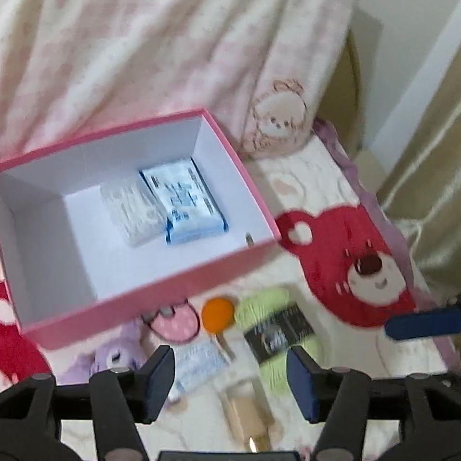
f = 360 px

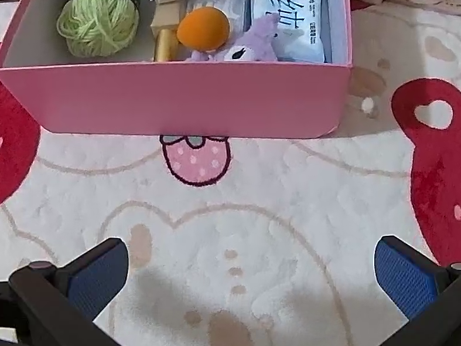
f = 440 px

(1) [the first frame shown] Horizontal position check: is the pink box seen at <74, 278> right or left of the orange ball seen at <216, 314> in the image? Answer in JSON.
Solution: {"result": "left"}
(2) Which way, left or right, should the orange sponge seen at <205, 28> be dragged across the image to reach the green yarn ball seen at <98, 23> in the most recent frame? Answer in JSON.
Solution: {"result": "left"}
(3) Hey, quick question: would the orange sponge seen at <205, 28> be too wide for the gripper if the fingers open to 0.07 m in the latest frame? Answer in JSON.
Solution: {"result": false}
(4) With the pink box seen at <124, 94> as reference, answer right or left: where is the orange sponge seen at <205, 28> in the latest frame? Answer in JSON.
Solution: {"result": "right"}
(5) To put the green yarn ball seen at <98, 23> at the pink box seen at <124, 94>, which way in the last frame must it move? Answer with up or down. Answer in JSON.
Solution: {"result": "down"}
